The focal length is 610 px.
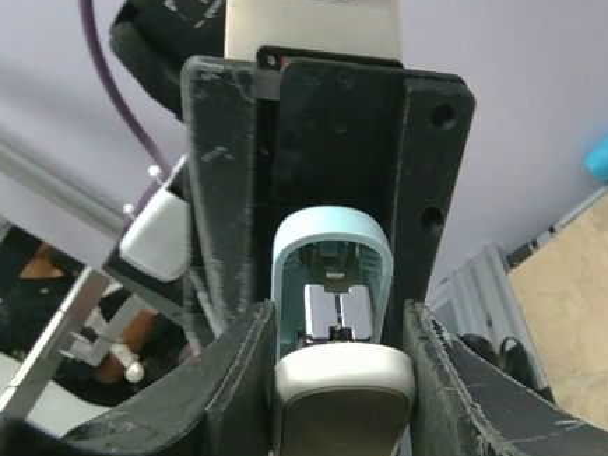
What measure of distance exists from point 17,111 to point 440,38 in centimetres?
51.1

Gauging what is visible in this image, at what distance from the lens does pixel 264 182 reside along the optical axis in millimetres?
197

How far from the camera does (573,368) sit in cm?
61.4

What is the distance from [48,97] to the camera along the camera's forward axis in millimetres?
743

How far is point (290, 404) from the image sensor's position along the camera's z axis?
120mm

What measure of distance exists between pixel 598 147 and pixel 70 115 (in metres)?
0.65

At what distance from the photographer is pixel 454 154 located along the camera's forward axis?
19.0cm

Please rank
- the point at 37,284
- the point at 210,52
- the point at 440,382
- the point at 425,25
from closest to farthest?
the point at 440,382 → the point at 210,52 → the point at 425,25 → the point at 37,284

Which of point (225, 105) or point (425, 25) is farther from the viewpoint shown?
point (425, 25)

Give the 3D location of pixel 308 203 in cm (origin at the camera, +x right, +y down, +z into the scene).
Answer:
(0.2, -0.8, 20.3)

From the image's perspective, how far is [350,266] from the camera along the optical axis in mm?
152

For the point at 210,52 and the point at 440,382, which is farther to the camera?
the point at 210,52

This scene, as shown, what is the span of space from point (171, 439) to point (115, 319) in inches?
49.19

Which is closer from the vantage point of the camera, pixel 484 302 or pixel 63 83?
pixel 63 83

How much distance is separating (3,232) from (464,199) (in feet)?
2.83

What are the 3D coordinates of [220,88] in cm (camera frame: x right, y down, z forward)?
(-2.4, -4.1, 18.1)

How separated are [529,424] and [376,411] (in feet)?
0.16

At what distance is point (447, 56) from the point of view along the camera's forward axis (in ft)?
2.29

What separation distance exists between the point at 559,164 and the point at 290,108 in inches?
26.25

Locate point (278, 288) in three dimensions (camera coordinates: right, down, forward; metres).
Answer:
(-0.006, 0.015, 0.150)

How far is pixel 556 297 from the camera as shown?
0.69m

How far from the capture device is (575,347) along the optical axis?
2.057 ft

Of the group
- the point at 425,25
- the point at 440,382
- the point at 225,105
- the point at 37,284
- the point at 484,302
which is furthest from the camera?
the point at 37,284
